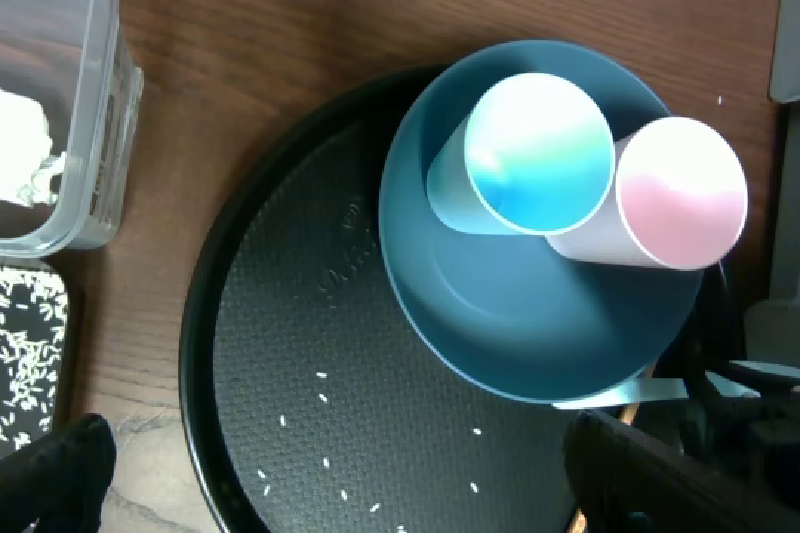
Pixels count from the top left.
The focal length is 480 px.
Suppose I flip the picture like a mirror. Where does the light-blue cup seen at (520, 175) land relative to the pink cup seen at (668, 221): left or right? Right.
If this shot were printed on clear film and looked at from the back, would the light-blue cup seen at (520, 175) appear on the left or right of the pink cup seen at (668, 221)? Right.
